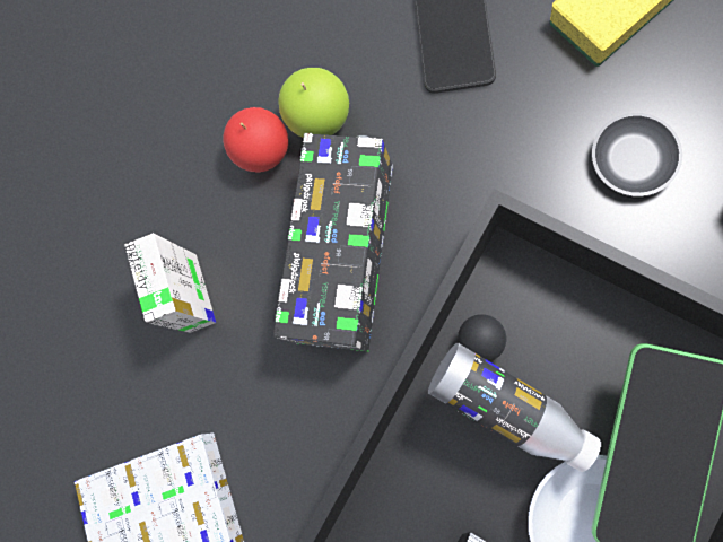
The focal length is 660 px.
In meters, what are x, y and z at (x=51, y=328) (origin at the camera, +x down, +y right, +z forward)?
(0.057, -0.306, 0.678)

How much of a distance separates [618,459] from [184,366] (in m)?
0.399

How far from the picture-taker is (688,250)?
0.578 m

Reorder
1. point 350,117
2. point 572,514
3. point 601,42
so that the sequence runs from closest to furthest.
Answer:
point 572,514 < point 601,42 < point 350,117

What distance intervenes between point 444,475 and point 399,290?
0.172m

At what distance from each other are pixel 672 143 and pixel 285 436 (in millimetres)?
447

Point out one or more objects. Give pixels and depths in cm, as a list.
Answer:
- box (170, 285): 57.4 cm
- ball (482, 337): 55.2 cm
- bottle (511, 409): 49.1 cm

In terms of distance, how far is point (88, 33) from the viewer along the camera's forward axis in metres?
0.738

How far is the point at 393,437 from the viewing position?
0.592m

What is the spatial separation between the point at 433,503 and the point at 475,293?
0.190 m

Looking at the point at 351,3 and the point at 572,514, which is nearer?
the point at 572,514

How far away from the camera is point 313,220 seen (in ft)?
1.887

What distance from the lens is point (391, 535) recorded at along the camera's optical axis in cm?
57.6

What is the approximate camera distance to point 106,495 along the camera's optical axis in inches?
23.74

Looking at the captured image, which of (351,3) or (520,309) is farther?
(351,3)

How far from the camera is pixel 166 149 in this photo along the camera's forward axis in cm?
69.3

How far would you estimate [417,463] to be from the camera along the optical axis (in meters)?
0.584

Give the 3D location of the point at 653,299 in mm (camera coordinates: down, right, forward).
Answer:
(25, 254, 558)
